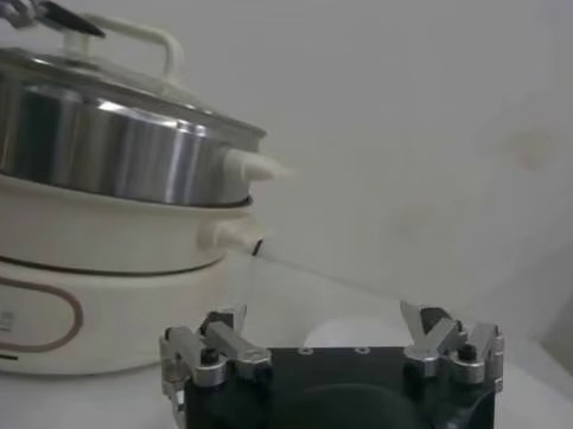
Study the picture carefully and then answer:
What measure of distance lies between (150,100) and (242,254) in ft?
1.61

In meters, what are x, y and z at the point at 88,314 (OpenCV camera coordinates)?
(-0.142, 0.072, 0.288)

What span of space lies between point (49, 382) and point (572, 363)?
0.84 meters

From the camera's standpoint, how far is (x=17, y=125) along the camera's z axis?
0.824 ft

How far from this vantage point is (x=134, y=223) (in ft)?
0.94

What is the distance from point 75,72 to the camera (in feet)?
0.82

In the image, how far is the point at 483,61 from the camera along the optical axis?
660mm

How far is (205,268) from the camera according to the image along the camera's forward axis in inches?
13.87

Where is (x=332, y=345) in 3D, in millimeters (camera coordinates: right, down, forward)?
(54, 150, 447)

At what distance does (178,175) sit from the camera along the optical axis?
296 mm

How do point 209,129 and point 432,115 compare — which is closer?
point 209,129

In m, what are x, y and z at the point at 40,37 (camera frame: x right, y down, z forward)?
(-0.451, -0.326, 0.749)

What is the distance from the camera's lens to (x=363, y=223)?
723mm

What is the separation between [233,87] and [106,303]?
51.4 cm

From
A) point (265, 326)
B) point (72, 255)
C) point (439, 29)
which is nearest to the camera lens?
point (72, 255)

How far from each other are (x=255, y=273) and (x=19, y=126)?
1.450 ft

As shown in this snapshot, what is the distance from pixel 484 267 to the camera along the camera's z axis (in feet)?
2.32

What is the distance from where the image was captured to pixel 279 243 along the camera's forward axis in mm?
748

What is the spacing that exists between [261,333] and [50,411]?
22.3cm

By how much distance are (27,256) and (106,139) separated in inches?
3.72

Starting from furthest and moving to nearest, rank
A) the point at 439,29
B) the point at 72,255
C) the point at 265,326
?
the point at 439,29
the point at 265,326
the point at 72,255

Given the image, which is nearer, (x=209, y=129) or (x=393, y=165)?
(x=209, y=129)

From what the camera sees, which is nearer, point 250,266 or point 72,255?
point 72,255
